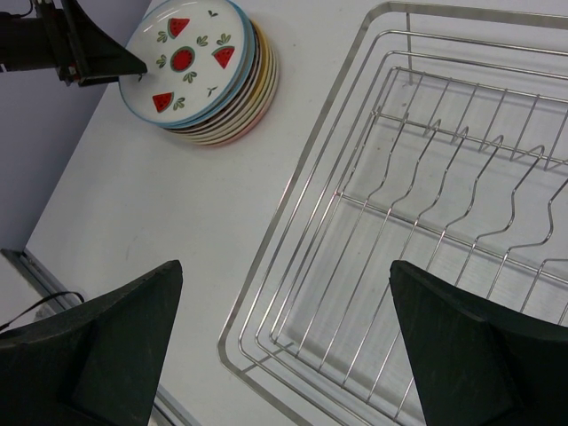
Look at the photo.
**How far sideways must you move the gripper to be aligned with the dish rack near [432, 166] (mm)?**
right 171 mm

